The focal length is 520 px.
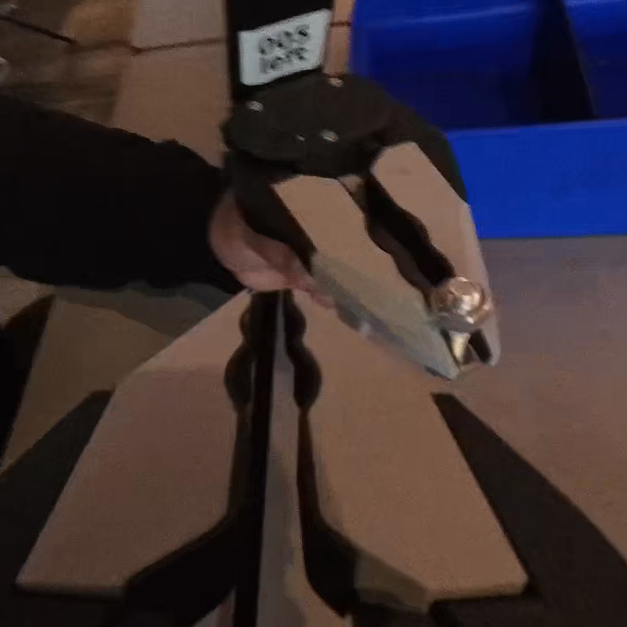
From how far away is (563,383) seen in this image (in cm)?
32.0

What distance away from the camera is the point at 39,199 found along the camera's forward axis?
0.351 meters

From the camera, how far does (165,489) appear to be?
73 mm

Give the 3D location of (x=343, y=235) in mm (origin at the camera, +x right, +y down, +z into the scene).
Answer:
(10, -28, 197)

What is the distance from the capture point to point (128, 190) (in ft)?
1.115

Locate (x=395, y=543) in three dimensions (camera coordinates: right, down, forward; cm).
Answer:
(1.1, 3.1, 6.8)

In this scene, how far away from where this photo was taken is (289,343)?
12.9 cm

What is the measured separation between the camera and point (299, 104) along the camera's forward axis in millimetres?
241

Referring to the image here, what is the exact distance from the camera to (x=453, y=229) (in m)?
0.197

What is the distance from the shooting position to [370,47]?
0.468 m

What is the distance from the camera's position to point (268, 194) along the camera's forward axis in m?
0.212
